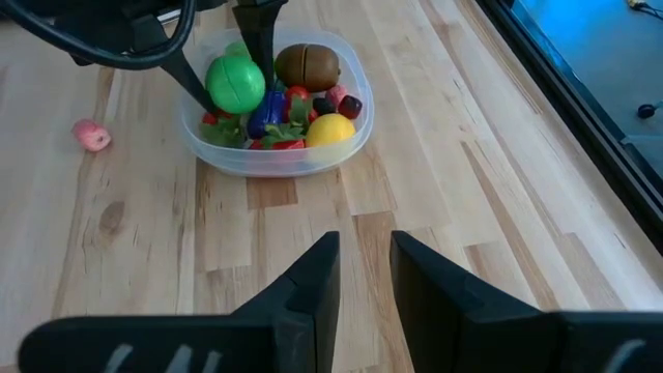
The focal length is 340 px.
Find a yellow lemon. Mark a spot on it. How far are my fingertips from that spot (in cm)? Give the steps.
Where the fingertips would meet: pixel (370, 246), depth ~ 10.9 cm
Yellow lemon: pixel (333, 127), depth ~ 28.8 cm
Ahead = object depth - fingertip depth = 28.8 - 10.9 = 17.9 cm
Right of the fingertips ~ -1.4 cm
Down from the fingertips ~ -7.0 cm
Straight-line distance = sqrt(ahead**2 + right**2 + down**2) = sqrt(17.9**2 + (-1.4)**2 + (-7.0)**2) = 19.3 cm
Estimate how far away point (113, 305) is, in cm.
24.0
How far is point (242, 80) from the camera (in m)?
0.272
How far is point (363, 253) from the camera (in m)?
0.281
